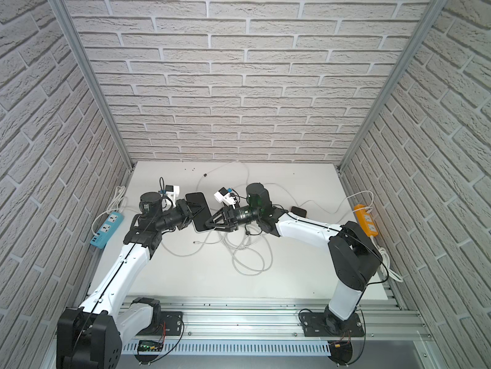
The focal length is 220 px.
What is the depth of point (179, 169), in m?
1.23
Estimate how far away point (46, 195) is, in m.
0.68
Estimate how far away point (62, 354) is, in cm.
39.2
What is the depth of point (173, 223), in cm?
68.2
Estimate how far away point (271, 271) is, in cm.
87.4
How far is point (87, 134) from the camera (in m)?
0.88
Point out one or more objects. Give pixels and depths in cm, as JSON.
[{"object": "small green circuit board", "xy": [144, 346], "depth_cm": 72.9}, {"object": "bundled white power cord", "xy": [117, 203], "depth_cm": 108.7}, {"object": "white perforated cable duct", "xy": [171, 348], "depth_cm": 70.9}]
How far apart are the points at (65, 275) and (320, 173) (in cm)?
120.8
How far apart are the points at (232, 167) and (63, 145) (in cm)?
75.7
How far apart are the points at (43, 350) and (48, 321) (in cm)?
8.0
